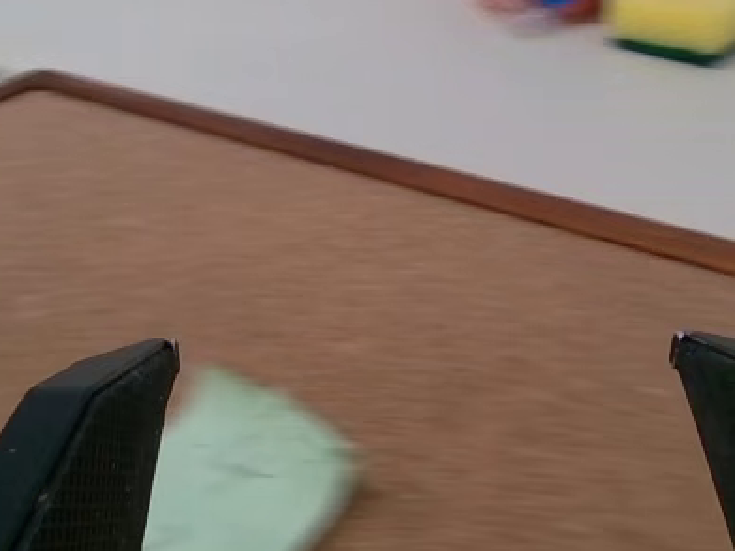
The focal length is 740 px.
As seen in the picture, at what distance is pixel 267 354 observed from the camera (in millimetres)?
194

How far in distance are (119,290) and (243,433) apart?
0.074 meters

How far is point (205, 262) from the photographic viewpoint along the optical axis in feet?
0.759

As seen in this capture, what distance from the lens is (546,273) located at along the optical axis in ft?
0.732

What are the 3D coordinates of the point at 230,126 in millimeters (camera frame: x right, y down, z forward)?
(-58, -63, 313)

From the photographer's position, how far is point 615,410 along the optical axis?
0.575 feet

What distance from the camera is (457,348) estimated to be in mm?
195

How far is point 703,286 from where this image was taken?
8.50 inches

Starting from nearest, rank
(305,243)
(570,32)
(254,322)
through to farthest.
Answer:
1. (254,322)
2. (305,243)
3. (570,32)

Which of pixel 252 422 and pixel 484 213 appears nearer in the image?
pixel 252 422

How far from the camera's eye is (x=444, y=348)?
7.70 inches

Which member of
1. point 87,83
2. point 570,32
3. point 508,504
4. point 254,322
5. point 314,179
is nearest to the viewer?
point 508,504

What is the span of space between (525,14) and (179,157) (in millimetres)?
263

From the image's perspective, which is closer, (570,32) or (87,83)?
(87,83)

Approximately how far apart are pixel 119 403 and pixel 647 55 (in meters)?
0.382

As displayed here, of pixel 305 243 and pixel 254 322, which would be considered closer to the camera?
pixel 254 322

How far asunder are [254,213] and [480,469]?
0.131m

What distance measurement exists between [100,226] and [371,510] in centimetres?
15.0

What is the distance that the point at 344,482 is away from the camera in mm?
158

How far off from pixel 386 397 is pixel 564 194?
0.408ft

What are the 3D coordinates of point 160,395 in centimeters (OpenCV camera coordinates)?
(-2.6, 1.5, 9.2)

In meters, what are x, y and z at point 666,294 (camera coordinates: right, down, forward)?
(0.086, 0.006, 0.214)

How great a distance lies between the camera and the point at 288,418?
0.174 metres
